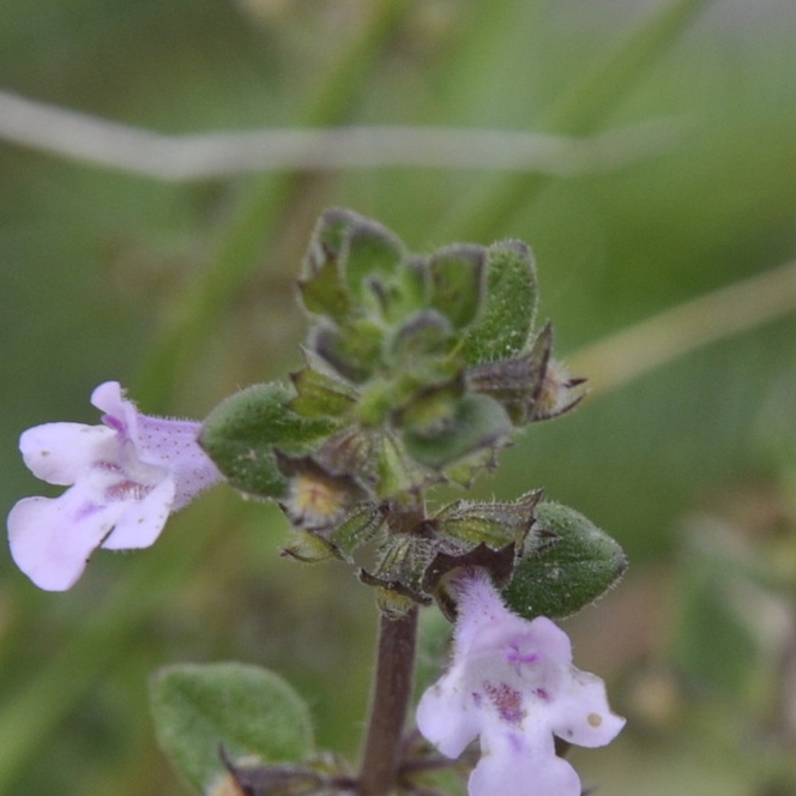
- For the log: distance between the green flower bud cluster @ x=414, y=420 and point x=435, y=317? Use mm.
- Approximately 4 millimeters.
- Is the green bract @ x=225, y=717 less than 290 millimeters from the camera?
- Yes.
- Check whether the distance from the camera to the green flower bud cluster @ x=414, y=420 is below 250 millimeters.
- Yes.
